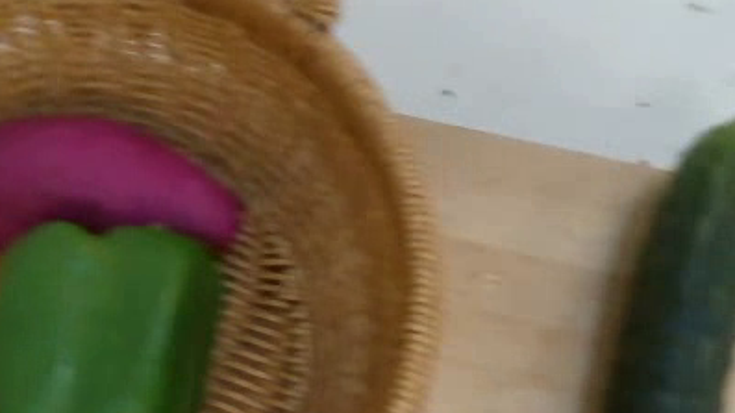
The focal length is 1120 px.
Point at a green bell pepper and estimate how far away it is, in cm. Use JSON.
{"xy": [100, 323], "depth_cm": 33.8}
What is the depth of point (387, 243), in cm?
36.1
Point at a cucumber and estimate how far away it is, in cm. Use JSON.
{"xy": [676, 341], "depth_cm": 37.4}
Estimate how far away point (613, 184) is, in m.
0.419
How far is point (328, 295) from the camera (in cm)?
40.0
